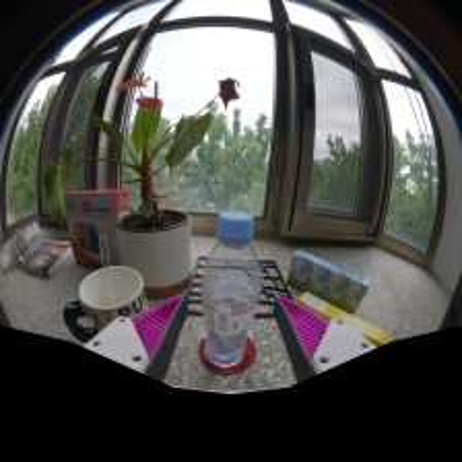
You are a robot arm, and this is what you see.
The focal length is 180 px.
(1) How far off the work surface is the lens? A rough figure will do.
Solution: approximately 26 cm
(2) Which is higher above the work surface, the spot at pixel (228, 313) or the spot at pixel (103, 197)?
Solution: the spot at pixel (103, 197)
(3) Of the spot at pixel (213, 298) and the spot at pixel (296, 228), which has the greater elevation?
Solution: the spot at pixel (213, 298)
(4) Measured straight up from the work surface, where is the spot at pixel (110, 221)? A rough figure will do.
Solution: approximately 14 cm
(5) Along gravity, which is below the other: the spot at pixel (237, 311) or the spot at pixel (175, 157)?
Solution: the spot at pixel (237, 311)
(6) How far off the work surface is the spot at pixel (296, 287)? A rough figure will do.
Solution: approximately 0 cm
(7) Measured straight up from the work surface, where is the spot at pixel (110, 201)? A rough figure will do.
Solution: approximately 19 cm
